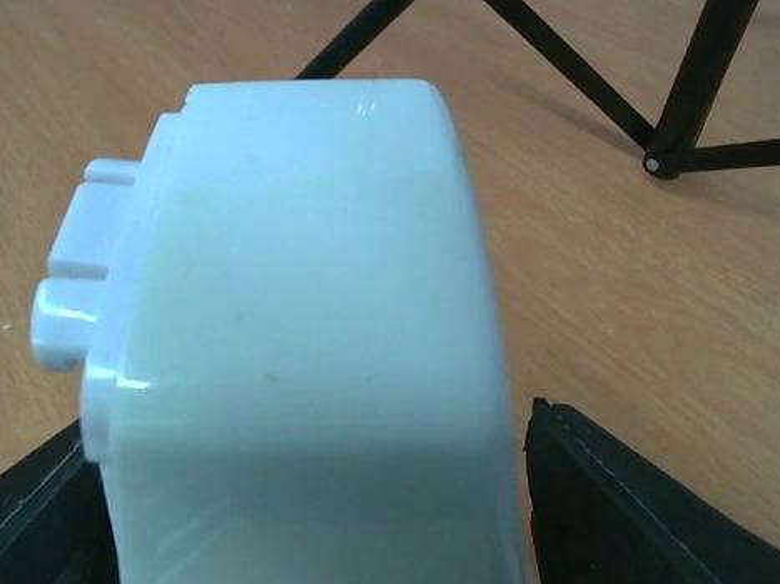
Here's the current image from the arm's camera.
How far are the pincers' tips from the metronome located at column 303, row 347, in centimeters?

Approximately 3.6 centimeters.

